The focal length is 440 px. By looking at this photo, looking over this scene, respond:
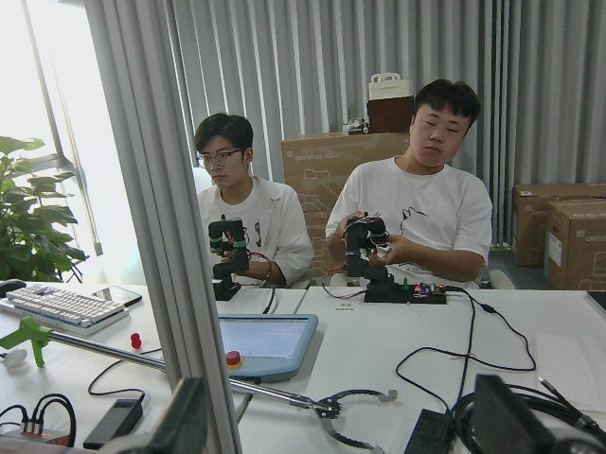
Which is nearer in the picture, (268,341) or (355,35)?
(268,341)

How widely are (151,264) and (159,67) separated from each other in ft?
0.618

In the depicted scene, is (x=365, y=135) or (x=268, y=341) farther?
(x=365, y=135)

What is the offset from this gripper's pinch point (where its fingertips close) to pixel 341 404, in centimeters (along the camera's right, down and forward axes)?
(5.0, 24.6, 59.2)

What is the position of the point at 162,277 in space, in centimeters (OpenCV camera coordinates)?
(-14.3, 5.1, 44.2)

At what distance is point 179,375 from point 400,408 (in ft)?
1.357

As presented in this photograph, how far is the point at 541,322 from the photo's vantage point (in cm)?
93.7

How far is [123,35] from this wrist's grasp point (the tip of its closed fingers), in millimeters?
351

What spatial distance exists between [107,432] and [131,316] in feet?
1.596

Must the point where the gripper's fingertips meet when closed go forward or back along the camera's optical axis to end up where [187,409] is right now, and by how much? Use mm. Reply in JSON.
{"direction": "back", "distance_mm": 37}

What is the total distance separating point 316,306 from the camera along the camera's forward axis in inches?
43.48

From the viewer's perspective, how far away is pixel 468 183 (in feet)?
4.860

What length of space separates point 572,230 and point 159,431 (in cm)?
270.2

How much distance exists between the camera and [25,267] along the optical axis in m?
2.657

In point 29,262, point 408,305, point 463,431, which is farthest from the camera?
point 29,262

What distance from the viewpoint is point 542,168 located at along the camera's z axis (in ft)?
10.209

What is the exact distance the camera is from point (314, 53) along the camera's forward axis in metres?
3.151

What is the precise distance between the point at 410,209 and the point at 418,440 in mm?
942

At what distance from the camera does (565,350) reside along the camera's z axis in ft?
2.724

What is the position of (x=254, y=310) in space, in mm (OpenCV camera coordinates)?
(-129, 212, 1115)

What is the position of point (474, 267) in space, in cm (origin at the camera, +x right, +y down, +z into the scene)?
(53.2, 12.6, 138.0)

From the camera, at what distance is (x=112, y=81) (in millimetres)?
393

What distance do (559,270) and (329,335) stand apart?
2.119 m

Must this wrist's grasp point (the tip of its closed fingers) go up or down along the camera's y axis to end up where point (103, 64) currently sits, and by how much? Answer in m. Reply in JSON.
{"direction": "up", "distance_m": 0.201}

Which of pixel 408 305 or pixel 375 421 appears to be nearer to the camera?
pixel 375 421

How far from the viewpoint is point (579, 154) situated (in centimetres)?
305.2

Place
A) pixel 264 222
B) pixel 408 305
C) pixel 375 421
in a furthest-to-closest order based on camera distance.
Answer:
pixel 264 222
pixel 408 305
pixel 375 421
